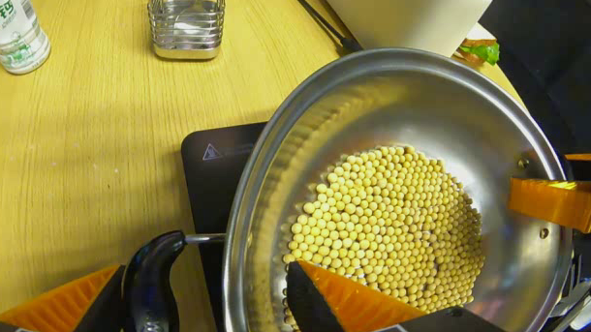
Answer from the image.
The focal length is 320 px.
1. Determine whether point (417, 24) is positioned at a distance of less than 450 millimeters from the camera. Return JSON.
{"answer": true}
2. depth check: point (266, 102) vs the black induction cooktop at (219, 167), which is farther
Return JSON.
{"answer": "point (266, 102)"}
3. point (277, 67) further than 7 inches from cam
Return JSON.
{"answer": true}
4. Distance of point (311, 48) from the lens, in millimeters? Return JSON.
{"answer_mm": 356}
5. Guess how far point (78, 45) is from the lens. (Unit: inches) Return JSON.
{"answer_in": 10.7}
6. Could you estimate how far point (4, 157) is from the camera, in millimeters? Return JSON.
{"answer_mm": 197}
